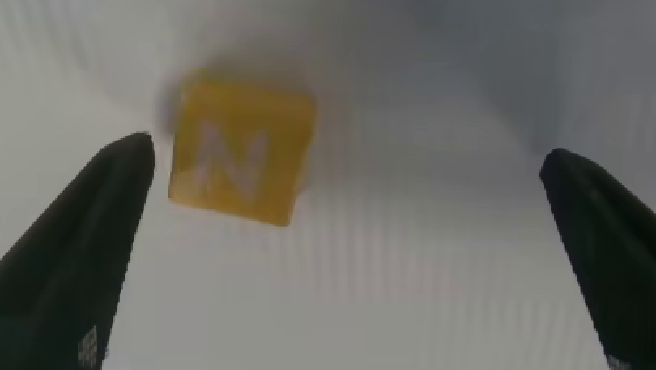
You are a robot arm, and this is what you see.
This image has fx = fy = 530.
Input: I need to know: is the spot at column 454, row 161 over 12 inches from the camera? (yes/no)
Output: No
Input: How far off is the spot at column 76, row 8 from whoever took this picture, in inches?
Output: The range from the camera to the spot at column 76, row 8 is 4.6 inches.
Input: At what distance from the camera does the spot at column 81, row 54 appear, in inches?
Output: The camera is separated from the spot at column 81, row 54 by 4.8 inches.
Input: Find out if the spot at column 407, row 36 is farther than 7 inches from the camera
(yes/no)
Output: No
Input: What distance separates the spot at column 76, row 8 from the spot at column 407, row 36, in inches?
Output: The real-world distance between the spot at column 76, row 8 and the spot at column 407, row 36 is approximately 3.0 inches.
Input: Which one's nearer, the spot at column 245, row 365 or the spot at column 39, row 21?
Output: In this photo, of the spot at column 245, row 365 and the spot at column 39, row 21, the one closer to the camera is the spot at column 39, row 21.
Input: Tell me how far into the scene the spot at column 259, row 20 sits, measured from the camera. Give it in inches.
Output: The camera is separated from the spot at column 259, row 20 by 4.6 inches.
